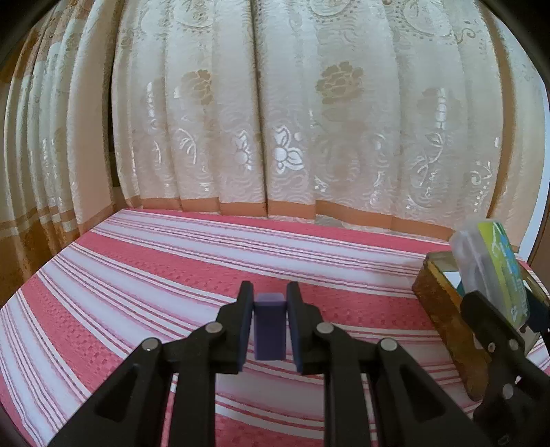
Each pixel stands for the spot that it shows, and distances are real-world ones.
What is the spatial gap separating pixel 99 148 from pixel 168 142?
0.201 m

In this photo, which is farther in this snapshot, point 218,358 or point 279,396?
point 279,396

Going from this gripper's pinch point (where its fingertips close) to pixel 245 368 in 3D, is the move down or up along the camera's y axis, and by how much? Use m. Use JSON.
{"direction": "down", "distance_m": 0.077}

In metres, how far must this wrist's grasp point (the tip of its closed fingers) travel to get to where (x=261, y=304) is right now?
0.024

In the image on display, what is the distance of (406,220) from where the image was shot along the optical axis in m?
0.353

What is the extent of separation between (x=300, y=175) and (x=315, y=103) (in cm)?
14.0

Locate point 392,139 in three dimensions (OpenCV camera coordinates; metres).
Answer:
(0.203, -0.157, 0.276)

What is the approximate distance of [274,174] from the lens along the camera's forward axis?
1.153 feet

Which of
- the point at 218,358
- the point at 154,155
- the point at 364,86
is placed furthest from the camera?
the point at 154,155

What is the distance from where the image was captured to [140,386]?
0.044 metres

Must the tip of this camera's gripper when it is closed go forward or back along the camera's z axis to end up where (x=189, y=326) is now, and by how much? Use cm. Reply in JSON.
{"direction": "forward", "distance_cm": 5.5}

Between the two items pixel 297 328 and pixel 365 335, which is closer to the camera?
pixel 297 328

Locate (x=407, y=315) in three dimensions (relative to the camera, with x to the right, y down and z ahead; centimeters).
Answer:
(16.1, 9.4, 19.3)

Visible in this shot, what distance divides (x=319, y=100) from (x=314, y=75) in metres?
0.051

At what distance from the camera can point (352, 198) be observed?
1.185ft

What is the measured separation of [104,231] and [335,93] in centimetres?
52.2

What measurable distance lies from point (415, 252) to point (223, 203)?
0.377 meters

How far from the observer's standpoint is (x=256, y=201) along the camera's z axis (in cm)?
39.1

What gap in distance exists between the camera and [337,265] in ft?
0.923

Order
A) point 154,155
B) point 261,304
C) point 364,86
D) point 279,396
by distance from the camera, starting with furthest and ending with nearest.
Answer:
point 154,155 → point 364,86 → point 279,396 → point 261,304

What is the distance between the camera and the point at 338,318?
0.199m

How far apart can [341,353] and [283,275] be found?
0.200 metres

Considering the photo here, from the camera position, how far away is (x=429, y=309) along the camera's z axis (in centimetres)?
18.7

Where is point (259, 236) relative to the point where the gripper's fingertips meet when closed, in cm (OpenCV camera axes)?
(-1.6, -3.3, 21.9)

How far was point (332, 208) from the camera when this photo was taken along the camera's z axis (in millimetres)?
390

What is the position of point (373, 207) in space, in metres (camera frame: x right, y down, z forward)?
(0.193, -0.052, 0.352)
